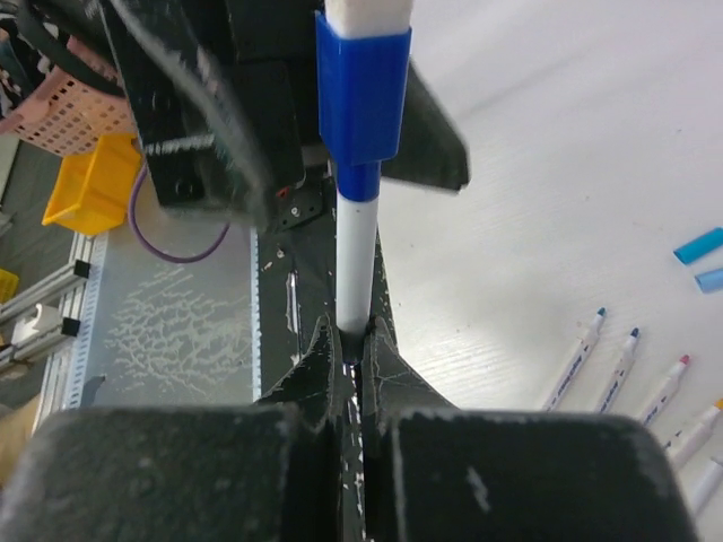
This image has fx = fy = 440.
The distance from the camera to point x=698, y=312 comes out to 11.6 inches.
Between point x=541, y=177 and point x=250, y=166, the one lying at greater depth is point x=541, y=177.
Between point x=12, y=401 and point x=451, y=353, the lens is nearest to point x=451, y=353.
Between point x=588, y=167 and point x=658, y=315, the one more in the foreground is point x=658, y=315.
Between point x=541, y=177 and point x=698, y=312, the distance is 6.3 inches.
The Euclidean distance from point x=658, y=315 to point x=588, y=167 measures 5.3 inches.
